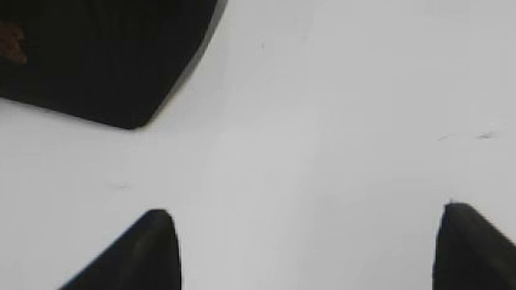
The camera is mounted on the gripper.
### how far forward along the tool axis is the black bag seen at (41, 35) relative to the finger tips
~235 mm

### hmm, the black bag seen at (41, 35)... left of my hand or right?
left

